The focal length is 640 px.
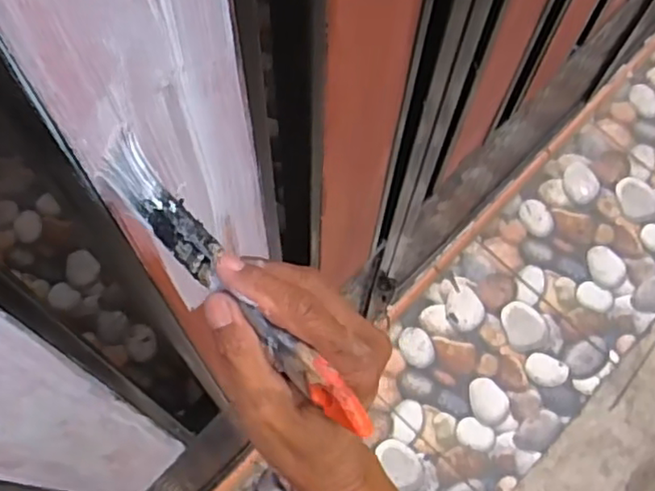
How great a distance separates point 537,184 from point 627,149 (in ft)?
0.727

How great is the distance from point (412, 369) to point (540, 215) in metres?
0.457

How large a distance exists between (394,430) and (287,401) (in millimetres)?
1088

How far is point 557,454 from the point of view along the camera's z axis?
52.48 inches

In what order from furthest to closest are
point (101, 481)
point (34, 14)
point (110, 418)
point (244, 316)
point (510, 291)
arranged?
point (510, 291)
point (101, 481)
point (110, 418)
point (244, 316)
point (34, 14)

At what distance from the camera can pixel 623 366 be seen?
142.2 centimetres

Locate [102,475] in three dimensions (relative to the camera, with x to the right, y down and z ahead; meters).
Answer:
(-0.224, 0.228, 0.589)

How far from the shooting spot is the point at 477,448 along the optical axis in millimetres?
1313

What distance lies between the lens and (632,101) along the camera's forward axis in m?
1.625

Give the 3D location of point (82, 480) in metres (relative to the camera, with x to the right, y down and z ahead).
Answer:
(-0.229, 0.219, 0.551)

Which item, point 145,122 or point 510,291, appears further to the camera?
point 510,291

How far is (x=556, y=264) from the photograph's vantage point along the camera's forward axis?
146.9 cm

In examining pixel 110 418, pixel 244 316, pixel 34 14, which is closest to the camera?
pixel 34 14

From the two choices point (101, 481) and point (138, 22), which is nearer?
point (138, 22)

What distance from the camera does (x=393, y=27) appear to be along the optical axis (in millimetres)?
460

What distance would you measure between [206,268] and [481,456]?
1160 mm

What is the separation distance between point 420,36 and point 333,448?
332mm

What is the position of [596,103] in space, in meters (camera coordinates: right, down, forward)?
(0.592, -0.314, 1.581)

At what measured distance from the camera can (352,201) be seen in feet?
2.155

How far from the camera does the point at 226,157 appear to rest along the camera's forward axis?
381 millimetres

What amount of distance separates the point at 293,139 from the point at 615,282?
1.180m

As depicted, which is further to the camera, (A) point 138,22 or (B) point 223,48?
(B) point 223,48

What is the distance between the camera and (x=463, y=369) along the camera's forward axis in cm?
135.7
